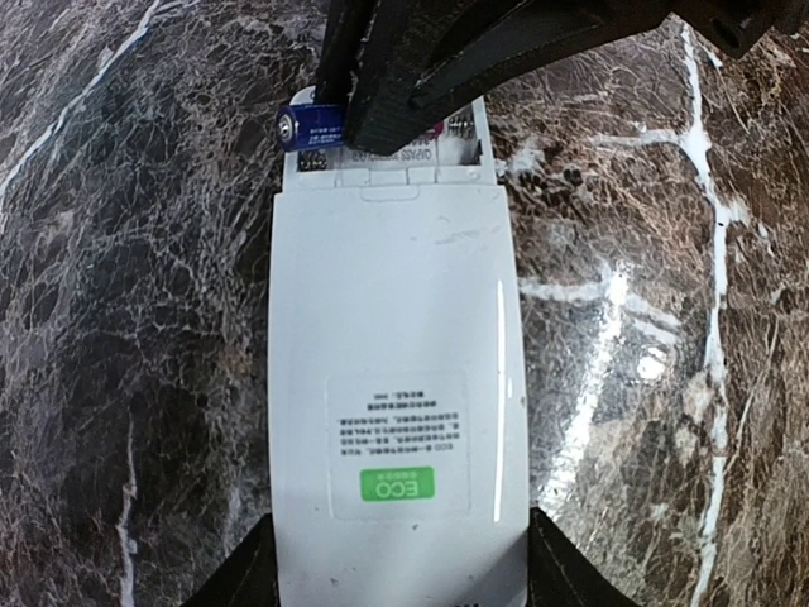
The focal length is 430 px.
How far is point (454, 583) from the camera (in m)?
0.076
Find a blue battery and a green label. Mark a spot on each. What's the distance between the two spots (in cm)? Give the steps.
Blue battery: at (305, 127), depth ≈ 8.3 cm
Green label: at (397, 483), depth ≈ 8.1 cm
Gap in the image plane ≈ 7.5 cm
Depth gap = 8.3 - 8.1 = 0.2 cm
Total distance = √(gap in the image plane² + depth gap²) = √(7.5² + 0.2²) = 7.5 cm
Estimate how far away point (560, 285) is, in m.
0.108
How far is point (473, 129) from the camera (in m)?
0.100
